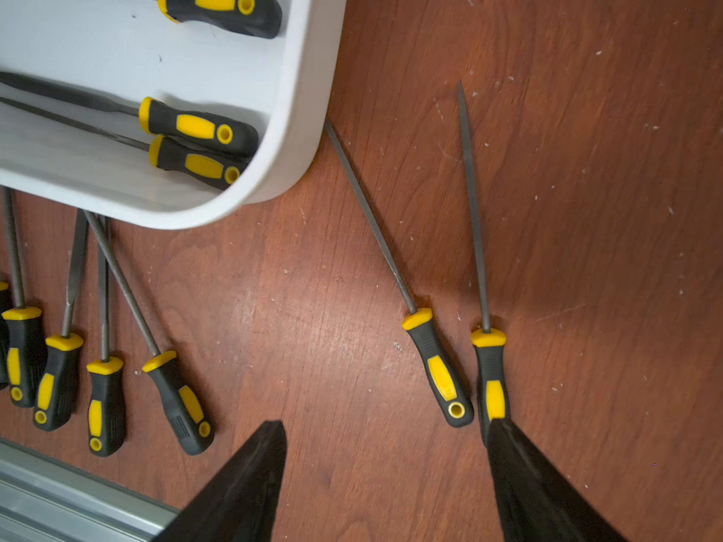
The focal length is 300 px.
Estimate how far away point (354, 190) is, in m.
0.159
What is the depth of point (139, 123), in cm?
16.3
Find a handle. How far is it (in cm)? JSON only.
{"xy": [58, 386], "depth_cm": 19.2}
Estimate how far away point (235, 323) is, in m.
0.182
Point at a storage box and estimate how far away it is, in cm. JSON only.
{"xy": [106, 46], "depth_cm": 15.9}
